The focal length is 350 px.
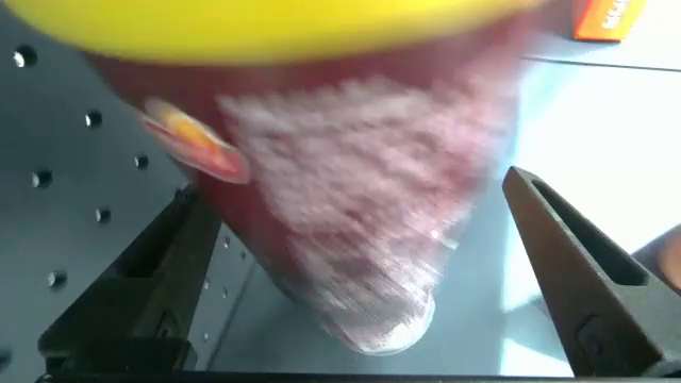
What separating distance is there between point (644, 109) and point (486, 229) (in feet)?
0.611

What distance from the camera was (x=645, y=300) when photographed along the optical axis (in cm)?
7.3

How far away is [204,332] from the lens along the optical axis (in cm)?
19.0

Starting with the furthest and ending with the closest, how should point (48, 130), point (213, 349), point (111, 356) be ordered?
point (213, 349)
point (48, 130)
point (111, 356)

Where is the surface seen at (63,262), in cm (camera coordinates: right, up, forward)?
(-9.0, -2.2, 11.2)

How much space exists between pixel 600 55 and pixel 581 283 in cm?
35.8

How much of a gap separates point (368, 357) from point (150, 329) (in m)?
0.144

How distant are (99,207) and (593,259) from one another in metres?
0.150

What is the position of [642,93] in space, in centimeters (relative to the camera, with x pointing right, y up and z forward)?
(26.6, 8.9, 30.1)

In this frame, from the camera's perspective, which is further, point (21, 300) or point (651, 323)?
point (21, 300)

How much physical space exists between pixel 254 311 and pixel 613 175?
278mm

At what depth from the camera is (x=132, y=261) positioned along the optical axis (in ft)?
0.265

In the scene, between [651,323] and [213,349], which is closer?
[651,323]

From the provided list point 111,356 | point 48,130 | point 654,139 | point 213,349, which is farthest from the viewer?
point 654,139

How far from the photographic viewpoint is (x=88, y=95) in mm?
110

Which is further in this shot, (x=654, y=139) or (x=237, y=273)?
(x=654, y=139)

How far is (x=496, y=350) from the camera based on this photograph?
19.7 cm

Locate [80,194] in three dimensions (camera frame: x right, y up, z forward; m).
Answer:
(-0.085, 0.000, 0.114)

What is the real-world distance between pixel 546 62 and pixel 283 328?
0.346m

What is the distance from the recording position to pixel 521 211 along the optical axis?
0.369 ft

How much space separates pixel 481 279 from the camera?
0.225 metres

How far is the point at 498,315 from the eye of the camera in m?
0.212

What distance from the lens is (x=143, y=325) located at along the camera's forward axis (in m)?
0.069
